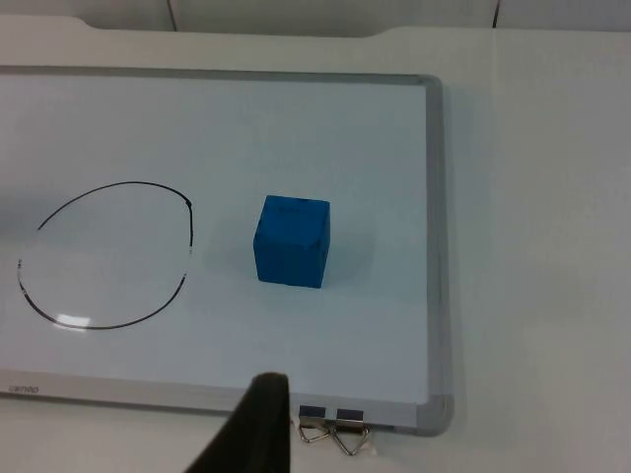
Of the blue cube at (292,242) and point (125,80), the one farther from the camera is point (125,80).
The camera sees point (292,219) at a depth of 0.441 meters.
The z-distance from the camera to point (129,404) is 0.414 meters.
